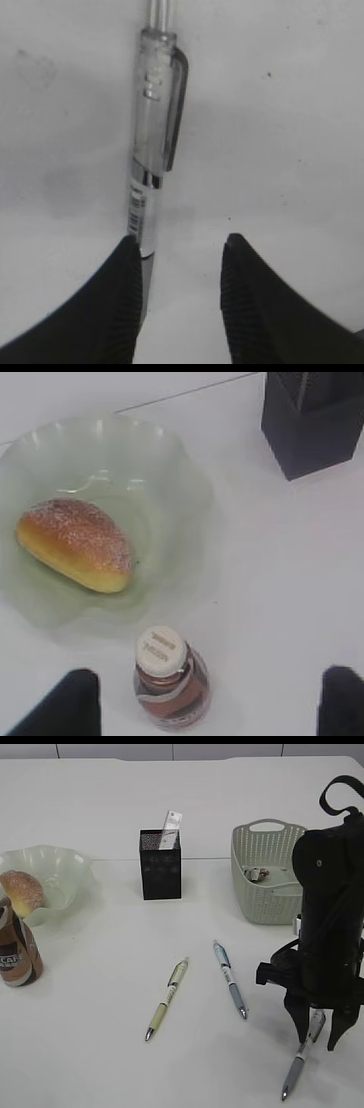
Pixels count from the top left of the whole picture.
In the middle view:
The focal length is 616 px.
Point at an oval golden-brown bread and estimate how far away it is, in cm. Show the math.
Pixel: (73, 541)
Edges: (28, 511), (132, 572)
Size in the image = sqrt((132 - 28)^2 + (572 - 511)^2) = 121 px
Real size: about 10.8 cm
Depth = focal length * real size / size in the image = 616 * 10.8 / 121 = 55.0 cm
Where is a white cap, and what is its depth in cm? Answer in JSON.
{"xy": [162, 648], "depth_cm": 38.3}
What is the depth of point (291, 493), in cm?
61.6
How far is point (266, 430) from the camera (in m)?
0.632
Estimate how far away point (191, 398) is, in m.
0.670
